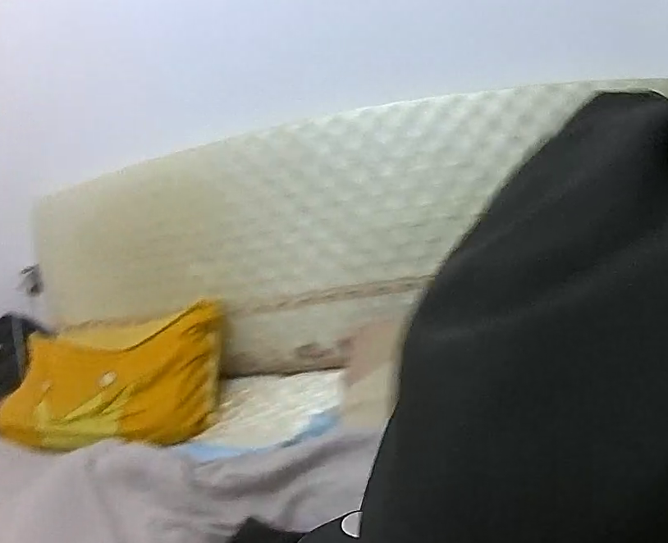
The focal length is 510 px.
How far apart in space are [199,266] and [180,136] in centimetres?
29.7

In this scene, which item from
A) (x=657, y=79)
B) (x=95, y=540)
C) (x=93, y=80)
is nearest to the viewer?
(x=95, y=540)

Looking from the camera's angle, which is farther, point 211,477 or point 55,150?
point 55,150

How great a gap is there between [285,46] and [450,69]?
0.35 m

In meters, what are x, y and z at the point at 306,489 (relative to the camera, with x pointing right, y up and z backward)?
(-0.044, -0.266, -0.585)

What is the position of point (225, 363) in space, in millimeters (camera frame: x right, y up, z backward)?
(-249, -200, -1100)

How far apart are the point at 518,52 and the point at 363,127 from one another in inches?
13.43

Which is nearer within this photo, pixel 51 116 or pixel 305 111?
pixel 305 111

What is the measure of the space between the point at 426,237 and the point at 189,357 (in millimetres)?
520

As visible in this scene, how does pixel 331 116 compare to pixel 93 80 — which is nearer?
pixel 331 116

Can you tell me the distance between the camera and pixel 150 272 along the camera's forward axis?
1097 mm

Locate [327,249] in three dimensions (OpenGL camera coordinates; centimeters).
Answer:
(-1.4, 4.3, -100.0)

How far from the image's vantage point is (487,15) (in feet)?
2.88

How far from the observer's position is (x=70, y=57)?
3.663ft

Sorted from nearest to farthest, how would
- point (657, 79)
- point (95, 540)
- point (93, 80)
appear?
point (95, 540), point (657, 79), point (93, 80)

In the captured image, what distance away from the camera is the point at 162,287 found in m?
1.10

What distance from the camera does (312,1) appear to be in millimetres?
952

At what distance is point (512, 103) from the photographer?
0.84 m

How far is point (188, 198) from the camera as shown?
1045 mm

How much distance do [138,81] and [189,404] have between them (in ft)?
2.42

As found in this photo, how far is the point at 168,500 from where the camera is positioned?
58.6 cm

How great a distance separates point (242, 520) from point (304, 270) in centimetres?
54.9

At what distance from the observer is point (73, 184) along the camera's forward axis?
1133mm
